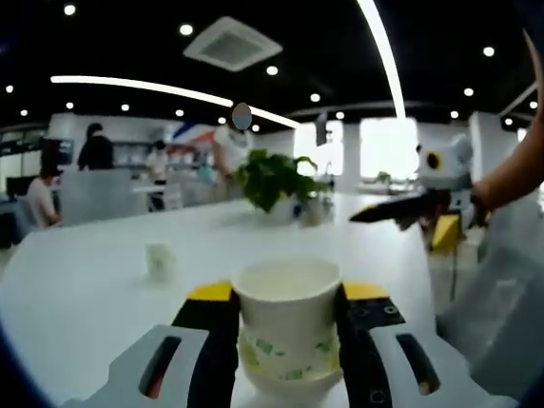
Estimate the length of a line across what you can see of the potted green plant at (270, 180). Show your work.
Real span: about 30.9 cm
Edges: (243, 194), (311, 160)
Apparent span = sqrt((311 - 243)^2 + (194 - 160)^2) = 76 px
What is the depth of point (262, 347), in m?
0.090
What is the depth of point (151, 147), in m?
4.228
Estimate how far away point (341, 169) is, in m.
5.669
